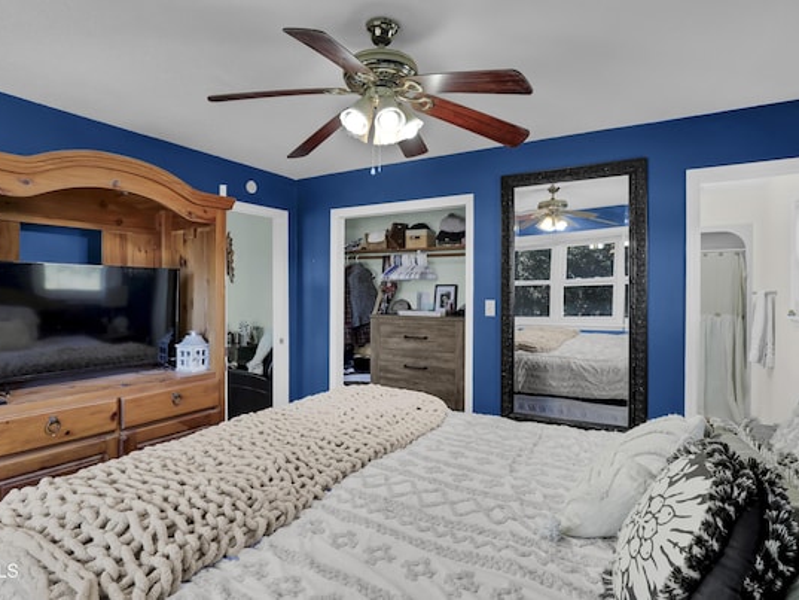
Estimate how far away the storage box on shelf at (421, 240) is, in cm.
451.6
